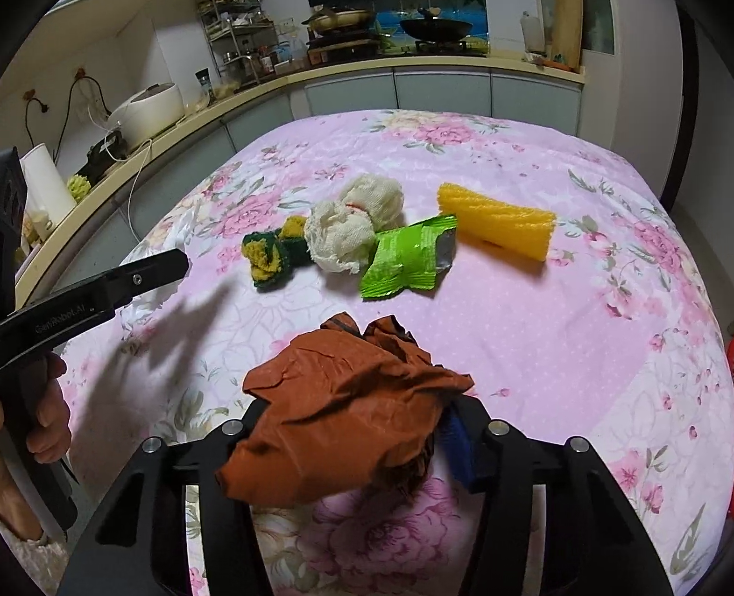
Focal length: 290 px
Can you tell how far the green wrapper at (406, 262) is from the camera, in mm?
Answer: 159
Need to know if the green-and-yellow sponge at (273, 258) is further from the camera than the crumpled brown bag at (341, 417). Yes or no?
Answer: yes
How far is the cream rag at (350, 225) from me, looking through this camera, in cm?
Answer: 16.9
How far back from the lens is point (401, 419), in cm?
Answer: 8.1
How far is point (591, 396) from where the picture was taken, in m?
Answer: 0.106
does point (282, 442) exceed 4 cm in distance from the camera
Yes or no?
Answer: yes
